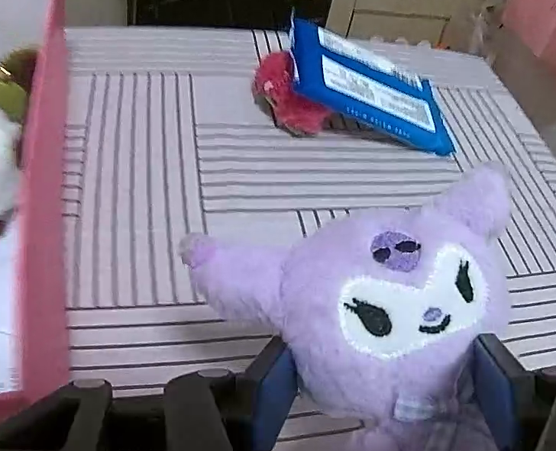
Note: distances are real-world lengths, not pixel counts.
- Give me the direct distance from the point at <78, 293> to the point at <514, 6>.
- 107 centimetres
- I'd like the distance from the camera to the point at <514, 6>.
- 103 centimetres
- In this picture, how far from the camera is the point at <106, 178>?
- 32 centimetres
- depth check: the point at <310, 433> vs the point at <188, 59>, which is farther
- The point at <188, 59>
